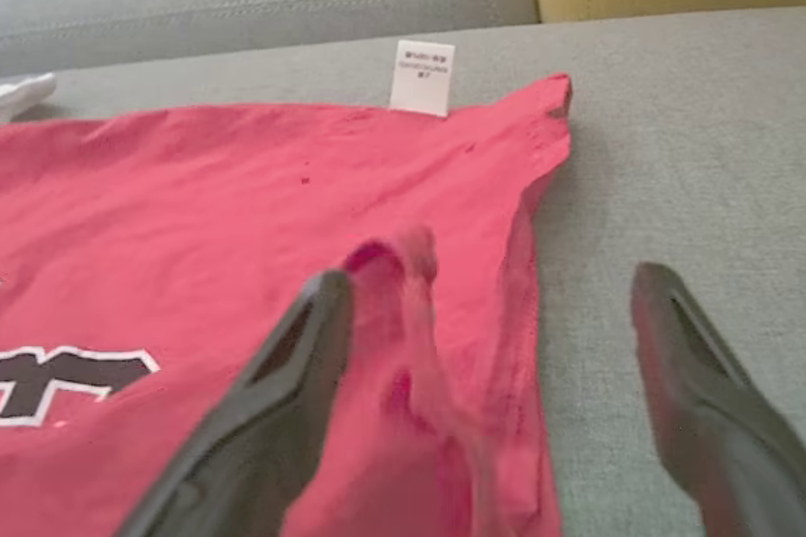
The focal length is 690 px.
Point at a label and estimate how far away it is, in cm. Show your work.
Pixel: (421, 56)
Edge pixels: (418, 111), (426, 43)
Span in pixels = sqrt((426 - 418)^2 + (111 - 43)^2) = 68 px
True span: about 3.0 cm
Distance = focal length * true span / span in pixels = 690 * 3.0 / 68 = 30.4 cm
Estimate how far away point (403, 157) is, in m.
0.289
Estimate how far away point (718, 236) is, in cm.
25.3
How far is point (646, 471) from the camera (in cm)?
19.1
